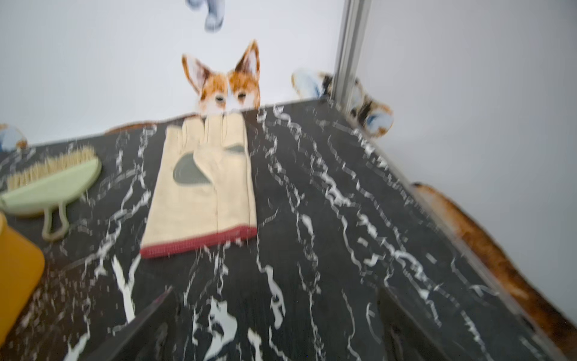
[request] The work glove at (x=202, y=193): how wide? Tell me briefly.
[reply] Maybe 133 millimeters.
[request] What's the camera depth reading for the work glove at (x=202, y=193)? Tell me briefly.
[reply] Somewhere near 272 millimeters.
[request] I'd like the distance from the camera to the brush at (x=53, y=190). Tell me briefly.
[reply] About 285 millimeters.
